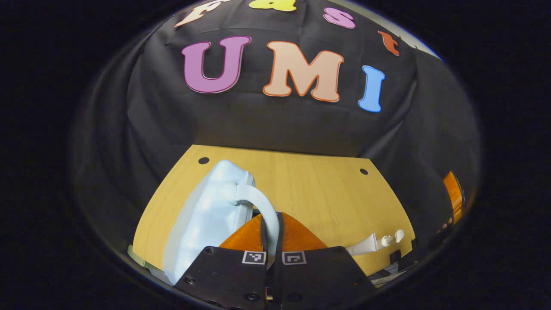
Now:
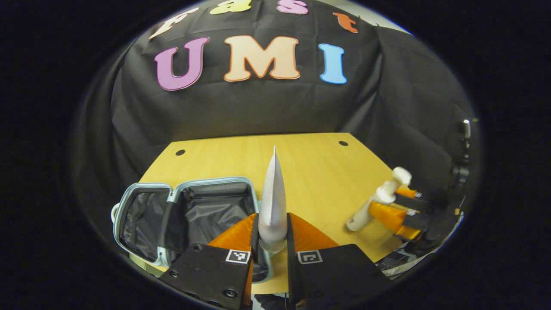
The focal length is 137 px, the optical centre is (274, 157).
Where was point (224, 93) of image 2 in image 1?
[259, 105]
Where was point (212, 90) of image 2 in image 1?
[246, 100]
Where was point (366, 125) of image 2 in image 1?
[386, 153]
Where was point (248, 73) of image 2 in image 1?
[289, 89]
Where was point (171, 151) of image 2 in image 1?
[194, 157]
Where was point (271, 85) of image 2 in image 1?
[309, 105]
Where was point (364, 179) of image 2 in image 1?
[375, 212]
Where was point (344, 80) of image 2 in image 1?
[379, 108]
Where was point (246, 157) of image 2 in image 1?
[274, 177]
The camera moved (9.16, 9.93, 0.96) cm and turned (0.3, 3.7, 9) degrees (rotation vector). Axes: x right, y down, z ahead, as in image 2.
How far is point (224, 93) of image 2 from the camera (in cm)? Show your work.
In image 1: (259, 105)
Lens distortion: too large to triangulate
Depth by eye: about 53.3 cm
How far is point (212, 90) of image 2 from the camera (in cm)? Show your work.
In image 1: (246, 100)
Lens distortion: too large to triangulate
Depth by eye: about 50.5 cm
